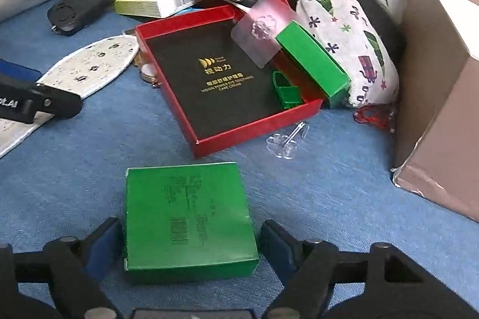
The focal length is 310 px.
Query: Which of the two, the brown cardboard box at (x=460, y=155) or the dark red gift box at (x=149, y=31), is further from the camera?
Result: dark red gift box
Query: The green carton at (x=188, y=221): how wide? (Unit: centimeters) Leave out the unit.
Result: 5.4
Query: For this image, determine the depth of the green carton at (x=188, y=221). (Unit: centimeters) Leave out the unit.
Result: 13.3
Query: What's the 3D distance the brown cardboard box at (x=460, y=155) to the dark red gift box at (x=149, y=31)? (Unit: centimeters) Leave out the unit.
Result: 26.6
